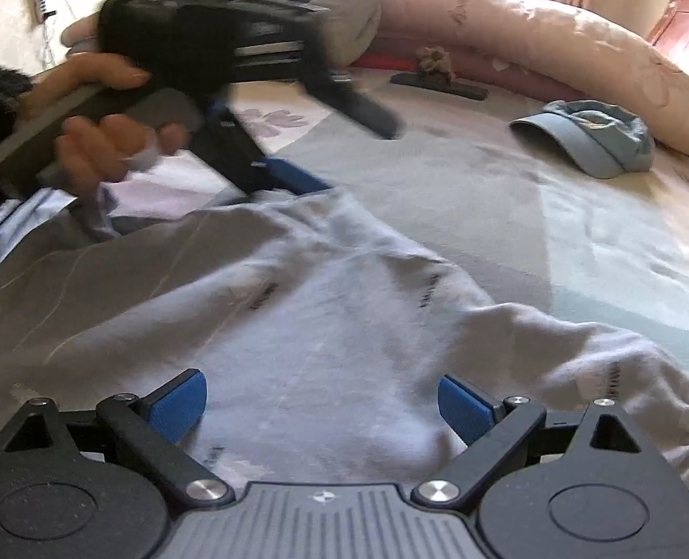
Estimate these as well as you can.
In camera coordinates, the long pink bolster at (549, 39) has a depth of 57.6 cm.
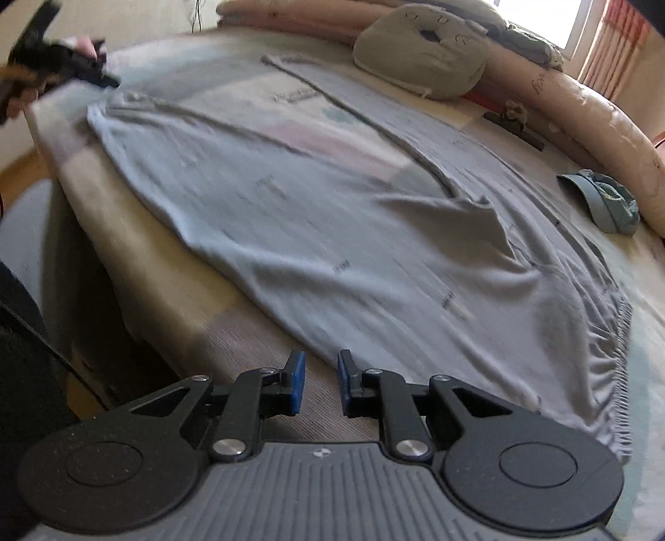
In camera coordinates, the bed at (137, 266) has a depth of 21.4 cm.
